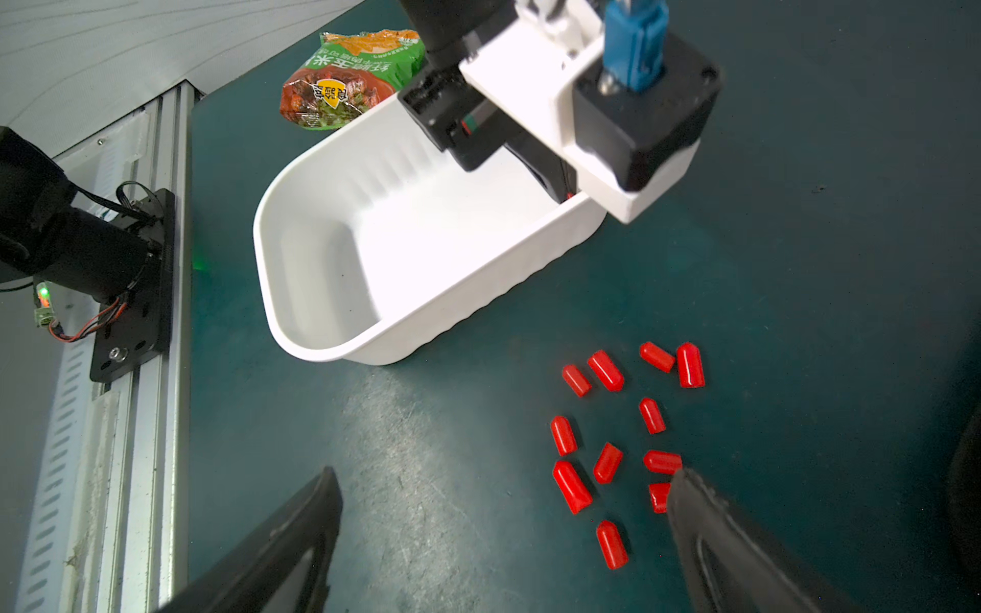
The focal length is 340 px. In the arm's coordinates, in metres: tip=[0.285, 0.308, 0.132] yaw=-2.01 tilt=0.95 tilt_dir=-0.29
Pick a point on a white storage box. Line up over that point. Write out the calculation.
White storage box: at (393, 239)
Where the gripper would land: (541, 491)
Gap right in the picture ≈ -0.121 m
Gap up in the picture ≈ 0.182 m
Picture right, in the arm's axes = (cos(yaw), sin(yaw)) = (cos(-2.01), sin(-2.01)) = (-0.425, -0.905)
Picture up, in the arm's axes = (-sin(yaw), cos(yaw)) = (0.905, -0.425)
Move = gap right × picture right + gap up × picture up = -0.121 × (-0.425, -0.905) + 0.182 × (0.905, -0.425) = (0.216, 0.032) m
Goal = tip + move = (0.285, 0.308) + (0.216, 0.032) = (0.501, 0.340) m
Length of the move = √(0.216² + 0.032²) = 0.218 m
Lined up before moving (within 0.02 m)? 0.218 ≥ 0.02, so no
